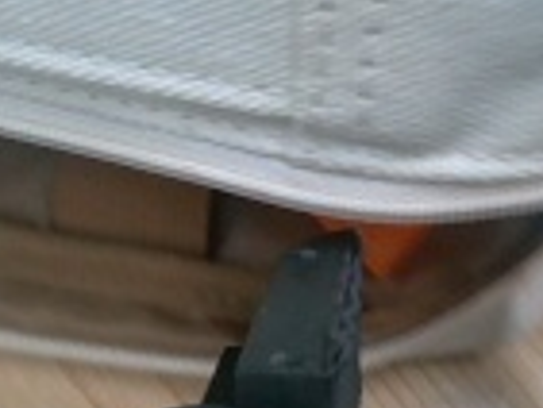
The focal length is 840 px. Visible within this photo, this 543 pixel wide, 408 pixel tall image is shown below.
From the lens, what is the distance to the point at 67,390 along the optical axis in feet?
0.450

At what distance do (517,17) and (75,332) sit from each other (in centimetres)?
8.3

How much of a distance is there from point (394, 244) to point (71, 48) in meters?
0.055

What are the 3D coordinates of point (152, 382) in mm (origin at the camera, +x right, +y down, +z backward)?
(-18, 29, -136)

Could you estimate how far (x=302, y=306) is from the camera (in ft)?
0.273

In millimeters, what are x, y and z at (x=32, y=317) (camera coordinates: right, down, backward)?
(-36, 18, -136)

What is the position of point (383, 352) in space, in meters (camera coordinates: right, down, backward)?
(0.017, 0.022, -0.122)

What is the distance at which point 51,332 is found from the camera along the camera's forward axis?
0.135m

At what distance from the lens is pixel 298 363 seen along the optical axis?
0.073 m

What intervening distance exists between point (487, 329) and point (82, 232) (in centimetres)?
6.5

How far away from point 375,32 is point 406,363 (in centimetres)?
6.2

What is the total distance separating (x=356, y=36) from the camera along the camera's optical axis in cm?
8.9

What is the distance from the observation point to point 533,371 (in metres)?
0.128

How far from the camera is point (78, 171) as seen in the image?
0.446 ft

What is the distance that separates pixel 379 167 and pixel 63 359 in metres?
0.070

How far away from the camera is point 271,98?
93 mm

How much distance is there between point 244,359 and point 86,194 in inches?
2.66

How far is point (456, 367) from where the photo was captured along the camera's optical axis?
0.130m
